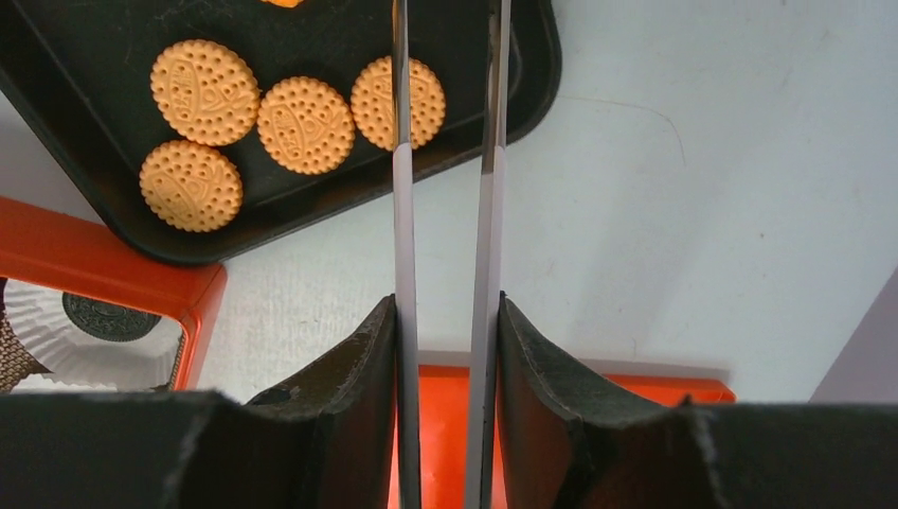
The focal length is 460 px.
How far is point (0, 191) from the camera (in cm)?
22.8
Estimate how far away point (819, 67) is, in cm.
28.1
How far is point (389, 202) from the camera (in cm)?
26.7
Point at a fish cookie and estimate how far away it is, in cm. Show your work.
Position in the image: (203, 85)
Opposite edges: (165, 119), (246, 64)
Size in the image = √((246 − 165)² + (119 − 64)²) = 98 px
Actual size ≈ 4.7 cm
Distance from the camera = focal length × actual size / size in the image = 460 × 4.7 / 98 = 22.1 cm
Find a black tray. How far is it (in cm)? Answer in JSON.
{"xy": [83, 47], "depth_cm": 20.9}
